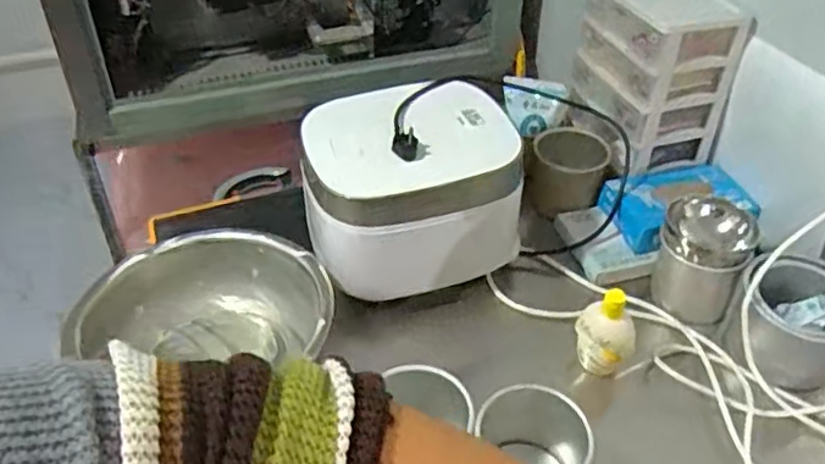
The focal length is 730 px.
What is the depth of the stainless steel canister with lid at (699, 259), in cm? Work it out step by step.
Endpoints: (723, 198), (680, 320)
Physical span ≈ 16.1 cm
Apparent span = sqrt((723 - 680)^2 + (320 - 198)^2) = 129 px
Depth = focal length * physical span / apparent span = 730 * 16.1 / 129 = 91.1 cm
